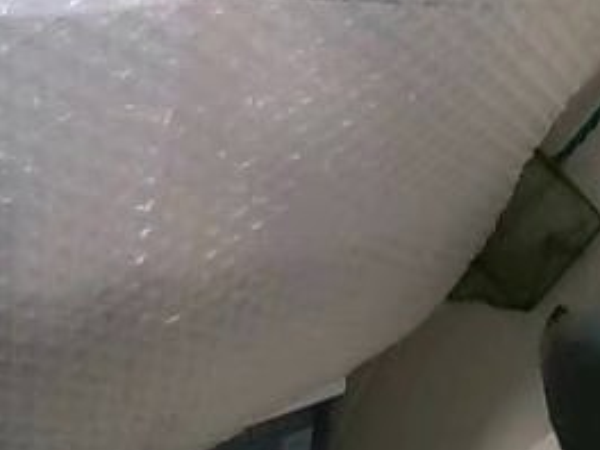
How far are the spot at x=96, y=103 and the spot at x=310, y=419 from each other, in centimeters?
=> Roughly 31.6 cm.
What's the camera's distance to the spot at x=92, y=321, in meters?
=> Roughly 0.282 m.
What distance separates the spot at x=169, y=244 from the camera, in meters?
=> Roughly 0.281 m.
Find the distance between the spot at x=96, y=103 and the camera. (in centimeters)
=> Roughly 23.8 cm.
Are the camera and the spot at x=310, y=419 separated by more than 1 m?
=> No.
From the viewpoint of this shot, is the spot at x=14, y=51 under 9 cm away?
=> No.
